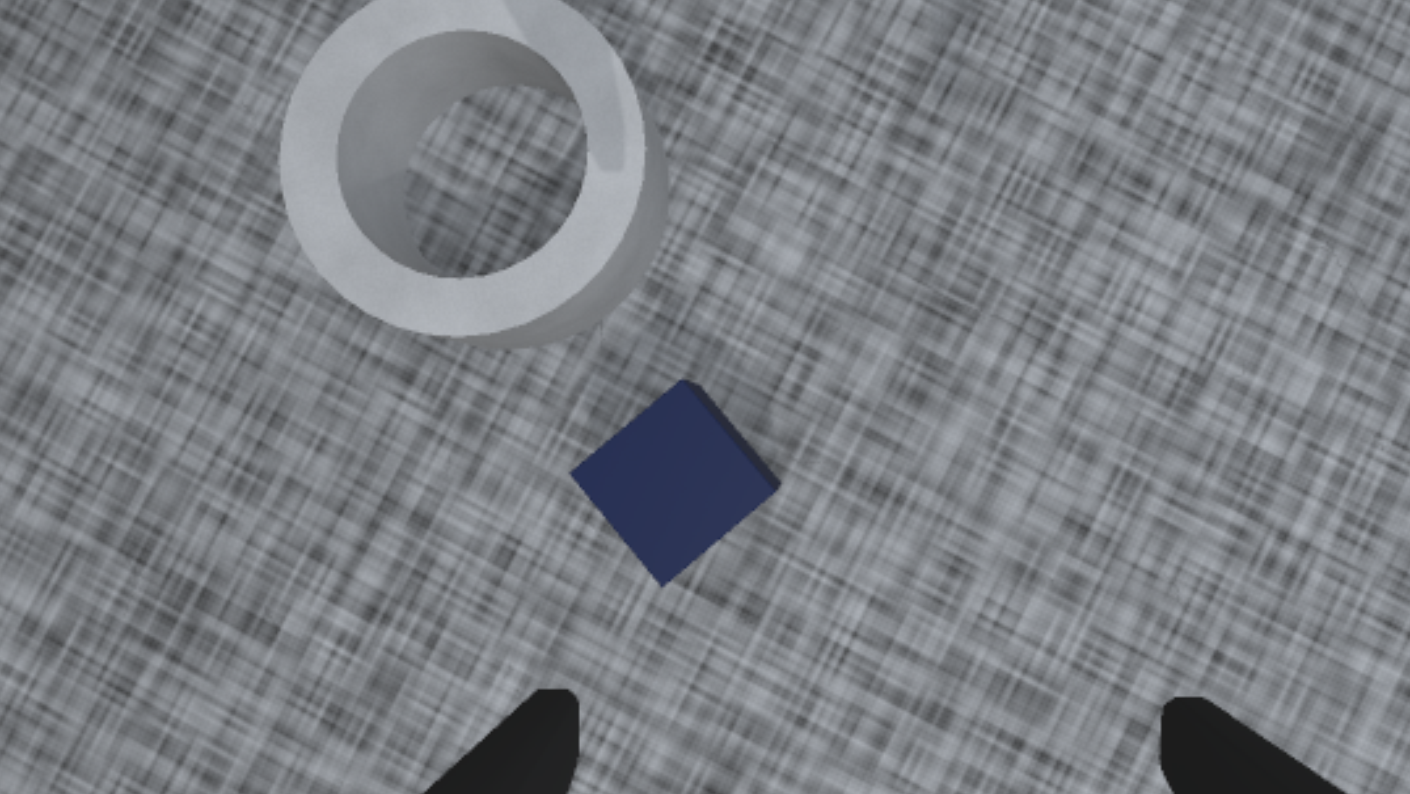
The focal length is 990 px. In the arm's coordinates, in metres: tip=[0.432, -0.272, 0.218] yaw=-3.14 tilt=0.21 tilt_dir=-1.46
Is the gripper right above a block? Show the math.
Block: pixel (674, 480)
Going straight down, the gripper lands at: (841, 551)
Offset right in the image ≈ -0.051 m
Offset up in the image ≈ 0.025 m
Image right, in the arm's axes = (cos(yaw), sin(yaw)) = (cos(-3.14), sin(-3.14)) = (-1.000, -0.002)
Image up, in the arm's axes = (-sin(yaw), cos(yaw)) = (0.002, -1.000)
Move = offset right * image right + offset up * image up = -0.051 * (-1.000, -0.002) + 0.025 * (0.002, -1.000) = (0.051, -0.025) m
Target = tip + move = (0.432, -0.272) + (0.051, -0.025) = (0.483, -0.297) m
Length of the move = sqrt(0.051^2 + (-0.025)^2) = 0.057 m
Lined up (within 0.02 m)? 0.057 >= 0.02, so no
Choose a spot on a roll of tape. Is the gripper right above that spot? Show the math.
Roll of tape: pixel (391, 108)
Going straight down, the gripper lands at: (841, 551)
Offset right in the image ≈ -0.149 m
Offset up in the image ≈ 0.142 m
Image right, in the arm's axes = (cos(yaw), sin(yaw)) = (cos(-3.14), sin(-3.14)) = (-1.000, -0.002)
Image up, in the arm's axes = (-sin(yaw), cos(yaw)) = (0.002, -1.000)
Move = offset right * image right + offset up * image up = -0.149 * (-1.000, -0.002) + 0.142 * (0.002, -1.000) = (0.149, -0.142) m
Target = tip + move = (0.432, -0.272) + (0.149, -0.142) = (0.581, -0.414) m
Length of the move = sqrt(0.149^2 + (-0.142)^2) = 0.206 m
Lined up (within 0.02 m)? 0.206 >= 0.02, so no
